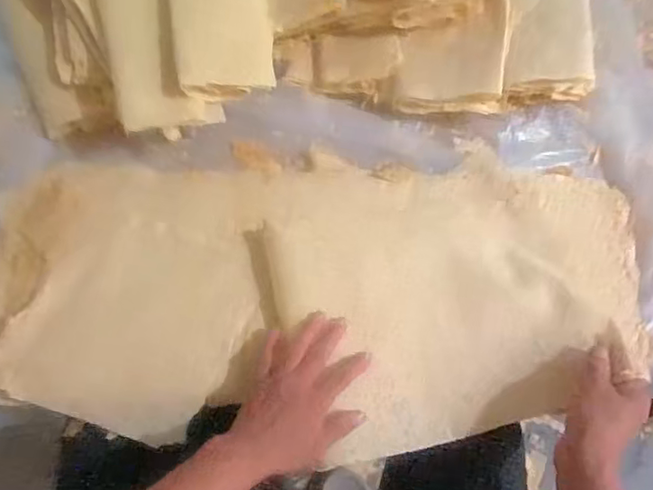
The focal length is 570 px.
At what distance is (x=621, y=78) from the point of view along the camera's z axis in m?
0.754

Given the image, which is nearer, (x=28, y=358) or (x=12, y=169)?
(x=28, y=358)

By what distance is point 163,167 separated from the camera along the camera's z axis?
28.36 inches

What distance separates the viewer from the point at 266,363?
57.2 cm

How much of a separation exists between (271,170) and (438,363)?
0.315 meters

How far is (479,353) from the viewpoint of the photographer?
0.593m

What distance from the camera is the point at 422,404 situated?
0.568 metres

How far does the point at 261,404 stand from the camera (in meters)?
0.528

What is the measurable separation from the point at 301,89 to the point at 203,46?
145 millimetres

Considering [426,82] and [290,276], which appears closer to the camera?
[290,276]

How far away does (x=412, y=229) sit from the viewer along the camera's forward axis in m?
0.653

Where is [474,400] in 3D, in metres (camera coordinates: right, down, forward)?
(0.150, 0.160, 0.572)

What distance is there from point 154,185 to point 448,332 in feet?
1.296

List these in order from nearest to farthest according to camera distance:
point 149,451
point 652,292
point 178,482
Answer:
point 178,482 < point 149,451 < point 652,292

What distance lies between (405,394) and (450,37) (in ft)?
1.505

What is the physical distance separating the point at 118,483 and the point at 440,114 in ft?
1.920

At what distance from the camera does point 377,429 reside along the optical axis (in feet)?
1.803

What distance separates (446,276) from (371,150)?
0.205 m

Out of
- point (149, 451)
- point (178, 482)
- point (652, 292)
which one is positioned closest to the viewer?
point (178, 482)

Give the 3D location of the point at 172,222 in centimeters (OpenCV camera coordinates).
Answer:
(-18.5, -2.6, 67.6)

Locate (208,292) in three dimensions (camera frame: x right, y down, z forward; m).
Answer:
(-0.135, 0.055, 0.637)

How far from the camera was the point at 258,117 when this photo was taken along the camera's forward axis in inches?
29.70

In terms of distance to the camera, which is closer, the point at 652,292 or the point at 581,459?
the point at 581,459
